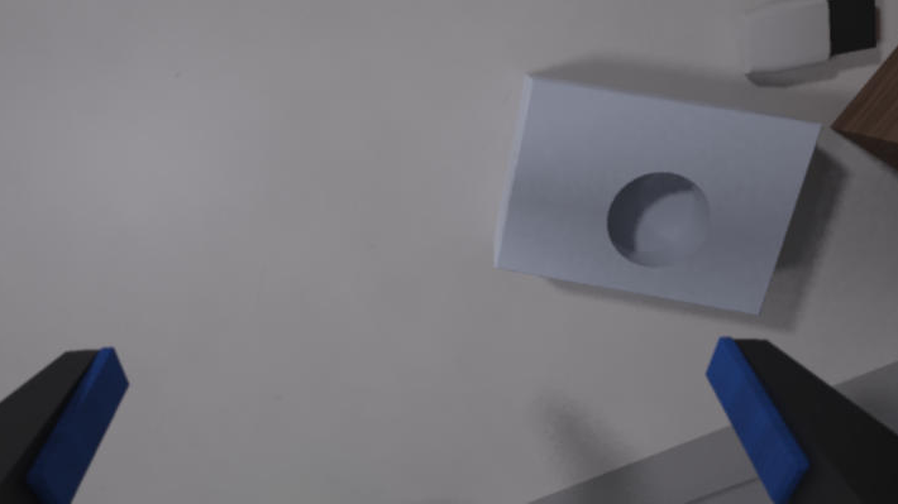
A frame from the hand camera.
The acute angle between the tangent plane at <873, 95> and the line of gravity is 0°.
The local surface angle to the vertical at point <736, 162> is 90°.
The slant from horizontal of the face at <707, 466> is 90°.
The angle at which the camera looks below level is 70°.
